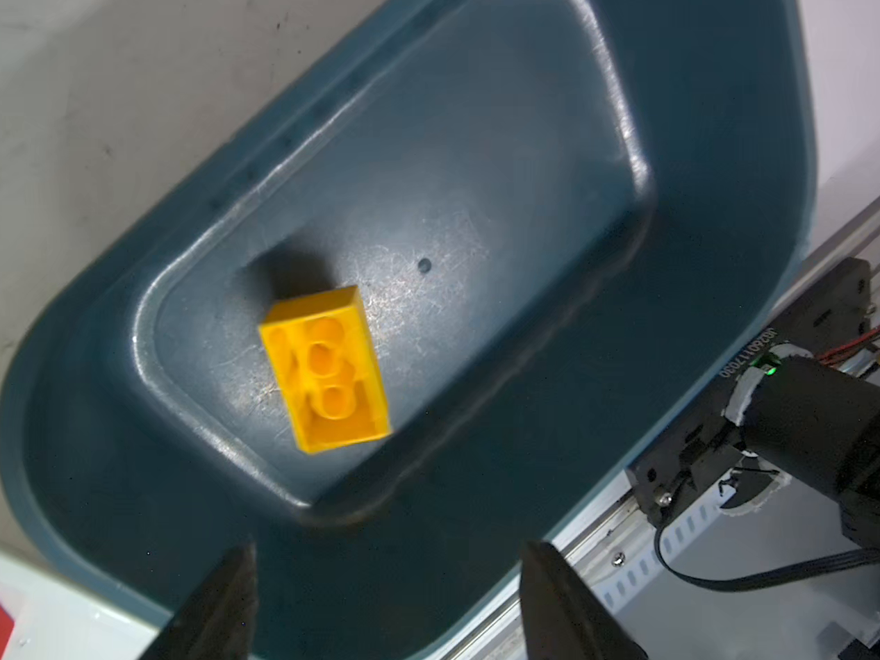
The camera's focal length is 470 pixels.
To line the gripper up with the teal tray seen at (746, 110), it should move 5.0 in to the right and 2.8 in up.
The camera is separated from the teal tray seen at (746, 110) by 6.5 in.
